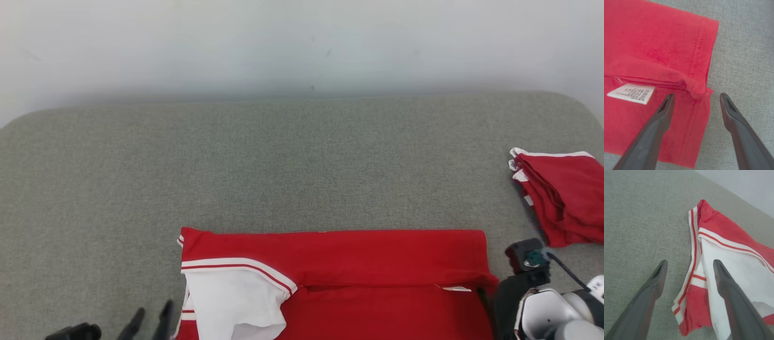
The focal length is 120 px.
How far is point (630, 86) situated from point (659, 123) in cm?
5.6

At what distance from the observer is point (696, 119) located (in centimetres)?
12.5

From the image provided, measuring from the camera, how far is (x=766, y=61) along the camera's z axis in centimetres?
13.5

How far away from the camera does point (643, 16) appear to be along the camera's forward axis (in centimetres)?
12.8

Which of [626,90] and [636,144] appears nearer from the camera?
[636,144]

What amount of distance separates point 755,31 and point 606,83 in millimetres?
182

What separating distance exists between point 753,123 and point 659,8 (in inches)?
6.46

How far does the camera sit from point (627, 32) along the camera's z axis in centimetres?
13.1

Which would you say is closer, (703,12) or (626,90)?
(626,90)

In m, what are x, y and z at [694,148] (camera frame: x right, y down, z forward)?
(0.006, 0.071, 0.123)

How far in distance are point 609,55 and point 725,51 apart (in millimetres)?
125

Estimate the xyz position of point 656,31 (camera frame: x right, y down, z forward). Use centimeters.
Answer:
(-3.3, -5.5, 12.8)

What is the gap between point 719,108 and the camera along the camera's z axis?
12.6 cm

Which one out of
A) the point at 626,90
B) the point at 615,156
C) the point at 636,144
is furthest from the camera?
the point at 615,156

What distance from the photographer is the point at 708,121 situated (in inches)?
4.95

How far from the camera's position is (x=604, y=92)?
12.7 cm

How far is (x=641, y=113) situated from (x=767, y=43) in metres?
0.172

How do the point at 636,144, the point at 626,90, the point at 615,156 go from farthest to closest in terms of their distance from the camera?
1. the point at 615,156
2. the point at 626,90
3. the point at 636,144

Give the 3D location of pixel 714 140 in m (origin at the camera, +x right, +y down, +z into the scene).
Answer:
(0.028, 0.063, 0.124)

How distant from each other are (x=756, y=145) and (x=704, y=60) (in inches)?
3.73

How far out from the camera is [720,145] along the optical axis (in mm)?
124

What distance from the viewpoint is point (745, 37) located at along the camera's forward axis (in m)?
0.137

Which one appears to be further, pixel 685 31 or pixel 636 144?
pixel 685 31
